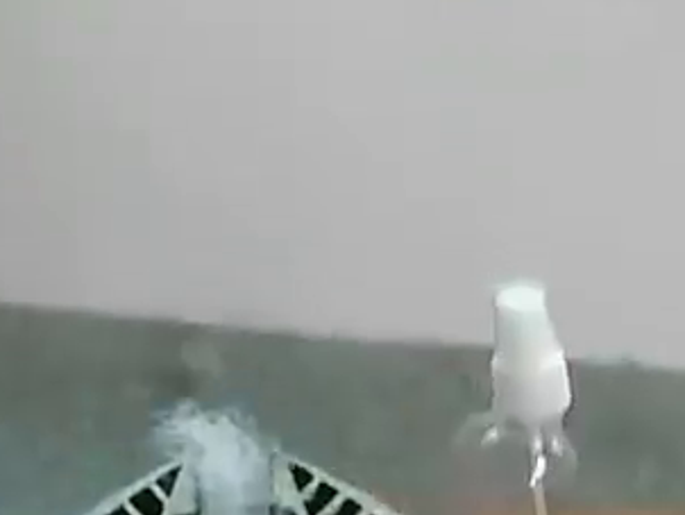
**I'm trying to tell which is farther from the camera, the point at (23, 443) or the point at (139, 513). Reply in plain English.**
Seen from the camera, of the point at (23, 443) and the point at (139, 513) the further one is the point at (23, 443).

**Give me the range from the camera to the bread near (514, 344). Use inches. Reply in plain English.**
This photo doesn't show any bread.

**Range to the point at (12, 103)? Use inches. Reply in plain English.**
From where the picture was taken, the point at (12, 103) is about 19 inches away.

